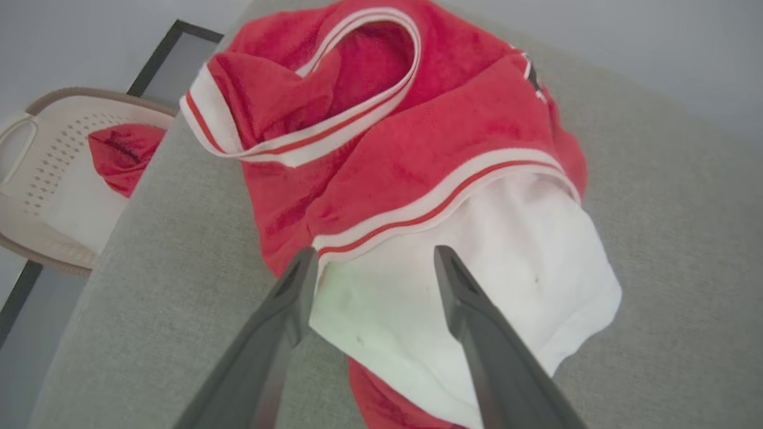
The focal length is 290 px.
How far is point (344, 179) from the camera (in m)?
0.135
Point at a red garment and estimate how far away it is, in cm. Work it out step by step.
Location: (359, 94)
Endpoints: (230, 157), (537, 79)
Size in pixels = √((537 − 230)² + (157 − 79)²) = 317 px
Real size ≈ 15.5 cm
Distance from the camera = focal length × real size / size in pixels = 290 × 15.5 / 317 = 14.2 cm
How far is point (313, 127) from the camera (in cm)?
14.3
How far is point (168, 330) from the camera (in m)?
0.163
